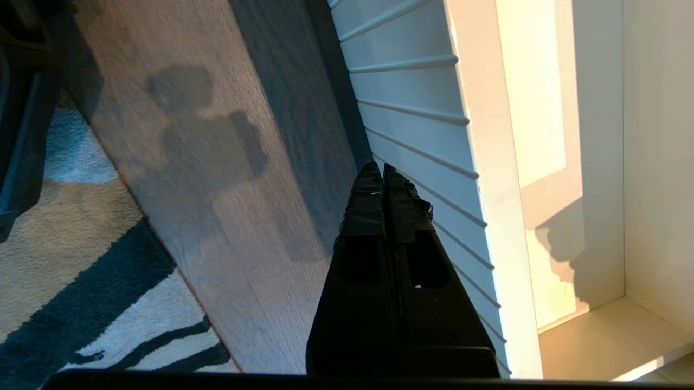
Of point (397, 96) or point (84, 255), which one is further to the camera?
point (84, 255)

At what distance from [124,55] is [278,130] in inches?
8.29

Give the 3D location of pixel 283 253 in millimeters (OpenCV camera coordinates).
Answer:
(-103, 94, 567)

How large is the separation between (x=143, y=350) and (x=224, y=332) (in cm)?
12.4

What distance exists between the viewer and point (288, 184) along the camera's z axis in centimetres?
53.4

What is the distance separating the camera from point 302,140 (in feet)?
1.703

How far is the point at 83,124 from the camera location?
1.468 ft

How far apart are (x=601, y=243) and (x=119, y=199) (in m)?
0.580

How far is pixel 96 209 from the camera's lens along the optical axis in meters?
0.480

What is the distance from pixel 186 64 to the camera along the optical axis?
45.6 centimetres

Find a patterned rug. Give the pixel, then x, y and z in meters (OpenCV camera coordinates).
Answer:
(65, 260), at (-0.397, 0.092, 0.490)

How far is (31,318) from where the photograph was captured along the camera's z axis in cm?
50.0

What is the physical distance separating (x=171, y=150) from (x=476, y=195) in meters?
0.459

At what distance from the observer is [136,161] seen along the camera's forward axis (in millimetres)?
477

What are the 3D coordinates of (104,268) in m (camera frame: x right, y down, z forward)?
(-0.352, 0.106, 0.505)

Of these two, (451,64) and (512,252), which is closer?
(451,64)

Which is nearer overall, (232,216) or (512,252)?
(512,252)

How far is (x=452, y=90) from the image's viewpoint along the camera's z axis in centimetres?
12.1
